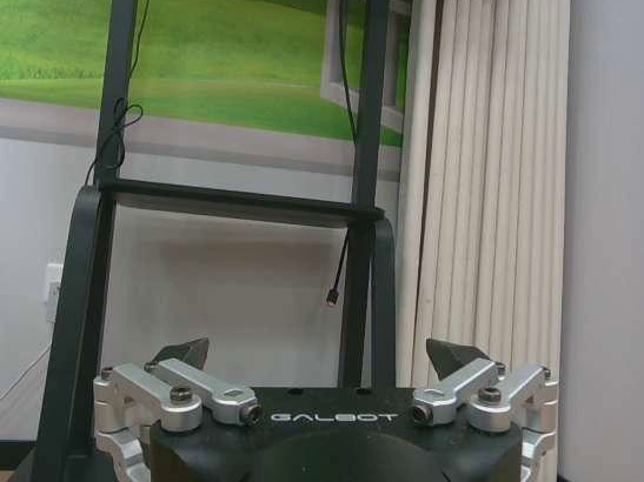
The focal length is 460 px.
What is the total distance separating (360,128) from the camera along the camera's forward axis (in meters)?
0.987

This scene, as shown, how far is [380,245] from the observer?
2.788ft

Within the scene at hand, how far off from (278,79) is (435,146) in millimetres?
384

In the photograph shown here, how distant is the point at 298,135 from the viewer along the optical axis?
1061 millimetres

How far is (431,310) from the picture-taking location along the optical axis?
965mm

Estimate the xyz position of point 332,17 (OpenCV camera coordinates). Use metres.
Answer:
(0.025, -0.528, 1.085)

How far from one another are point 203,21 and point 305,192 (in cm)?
44.6

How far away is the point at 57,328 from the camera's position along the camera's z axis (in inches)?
26.56

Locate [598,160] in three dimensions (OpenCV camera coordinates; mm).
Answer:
(588, -172, 1010)

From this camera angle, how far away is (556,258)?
103.9 centimetres

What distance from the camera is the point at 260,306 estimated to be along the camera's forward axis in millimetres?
1032

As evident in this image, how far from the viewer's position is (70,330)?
26.74 inches

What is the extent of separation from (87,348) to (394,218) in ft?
2.329

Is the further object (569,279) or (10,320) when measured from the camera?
(569,279)

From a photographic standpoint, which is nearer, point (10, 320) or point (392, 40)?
point (10, 320)

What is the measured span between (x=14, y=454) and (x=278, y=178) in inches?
31.56

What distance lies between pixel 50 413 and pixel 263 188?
1.963 ft

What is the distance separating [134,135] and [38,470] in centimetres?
65.9

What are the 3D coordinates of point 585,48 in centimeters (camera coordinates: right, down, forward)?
(59.2, -43.3, 106.4)

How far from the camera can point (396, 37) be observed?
44.11 inches
